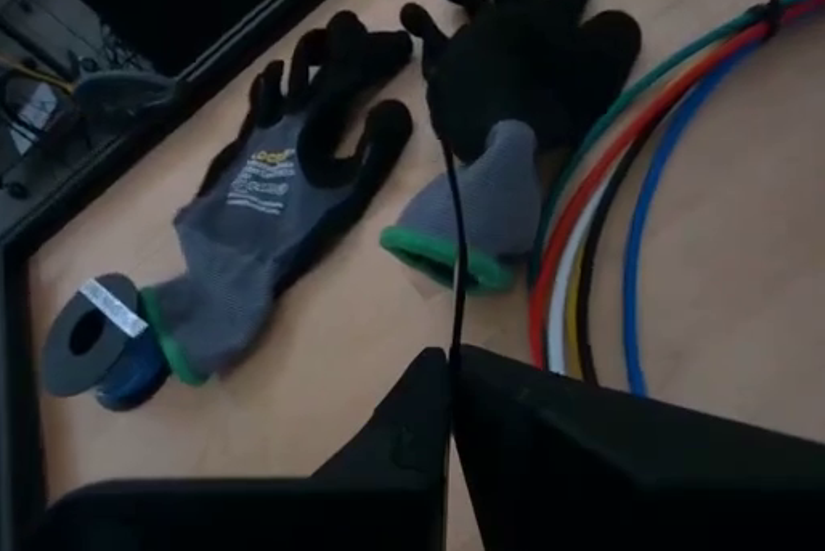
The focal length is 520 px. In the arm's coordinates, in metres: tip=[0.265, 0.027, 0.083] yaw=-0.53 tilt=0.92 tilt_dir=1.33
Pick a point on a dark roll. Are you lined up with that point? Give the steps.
Dark roll: at (92, 333)
Spot straight below the gripper: (525, 453)
Offset right in the image ~ -0.216 m
Offset up in the image ~ 0.072 m
Image right, in the arm's axes = (cos(yaw), sin(yaw)) = (cos(-0.53), sin(-0.53)) = (0.863, -0.506)
Image up, in the arm's axes = (-sin(yaw), cos(yaw)) = (0.506, 0.863)
Move = offset right * image right + offset up * image up = -0.216 * (0.863, -0.506) + 0.072 * (0.506, 0.863) = (-0.150, 0.171) m
New position = tip + move = (0.265, 0.027) + (-0.150, 0.171) = (0.115, 0.198) m
Length of the move = sqrt((-0.150)**2 + 0.171**2) = 0.227 m
Lined up (within 0.02 m)? 0.227 >= 0.02, so no
